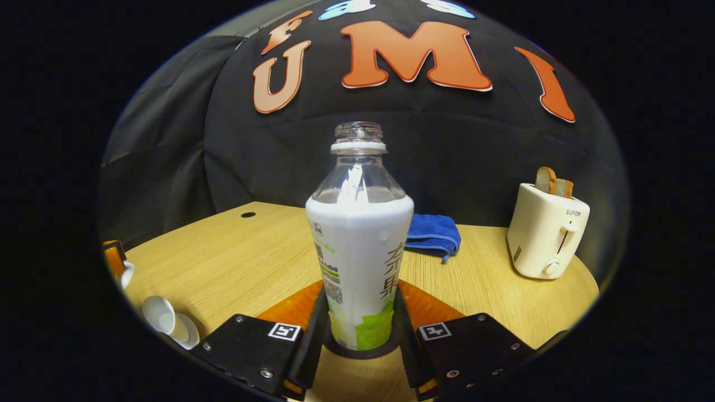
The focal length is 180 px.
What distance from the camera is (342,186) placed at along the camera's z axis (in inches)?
3.25

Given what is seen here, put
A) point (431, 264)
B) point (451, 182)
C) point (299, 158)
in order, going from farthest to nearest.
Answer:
point (299, 158)
point (451, 182)
point (431, 264)

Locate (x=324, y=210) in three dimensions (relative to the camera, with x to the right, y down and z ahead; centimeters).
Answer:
(-1.5, 0.2, 7.8)

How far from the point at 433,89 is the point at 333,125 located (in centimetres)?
27.5

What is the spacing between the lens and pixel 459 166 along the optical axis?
0.358m

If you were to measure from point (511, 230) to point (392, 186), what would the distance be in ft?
1.371

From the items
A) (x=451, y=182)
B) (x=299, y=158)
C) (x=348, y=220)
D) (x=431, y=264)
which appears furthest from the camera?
(x=299, y=158)

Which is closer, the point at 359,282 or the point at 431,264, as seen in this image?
the point at 359,282

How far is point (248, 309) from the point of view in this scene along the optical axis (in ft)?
0.550

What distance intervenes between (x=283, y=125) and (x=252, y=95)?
242 millimetres

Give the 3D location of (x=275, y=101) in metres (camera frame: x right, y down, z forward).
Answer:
(-0.266, -0.378, 0.438)

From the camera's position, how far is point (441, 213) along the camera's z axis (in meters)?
0.424

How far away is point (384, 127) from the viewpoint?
1.256 feet

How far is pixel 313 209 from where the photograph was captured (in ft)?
0.267

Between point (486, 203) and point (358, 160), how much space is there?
42.5 centimetres

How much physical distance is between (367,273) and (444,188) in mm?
378

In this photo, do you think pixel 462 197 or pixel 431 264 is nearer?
pixel 431 264

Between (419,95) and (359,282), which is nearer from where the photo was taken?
(359,282)

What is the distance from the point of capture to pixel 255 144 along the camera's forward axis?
51.8 cm

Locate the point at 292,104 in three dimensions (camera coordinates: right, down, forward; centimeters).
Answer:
(-19.4, -33.7, 42.6)

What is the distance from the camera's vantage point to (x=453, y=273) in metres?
0.253

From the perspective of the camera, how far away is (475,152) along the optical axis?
0.328 metres

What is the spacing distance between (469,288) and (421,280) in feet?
0.269
